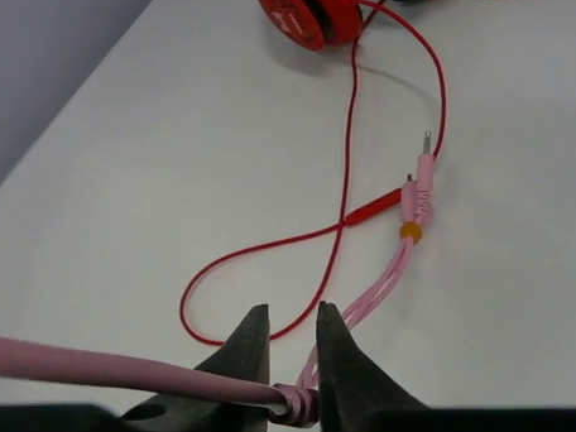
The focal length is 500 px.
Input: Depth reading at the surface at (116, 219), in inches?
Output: 17.1
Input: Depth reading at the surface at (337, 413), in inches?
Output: 2.8
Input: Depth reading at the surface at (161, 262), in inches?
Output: 15.1
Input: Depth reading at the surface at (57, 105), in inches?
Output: 25.2
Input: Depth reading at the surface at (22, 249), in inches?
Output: 19.1
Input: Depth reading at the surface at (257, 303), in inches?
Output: 12.6
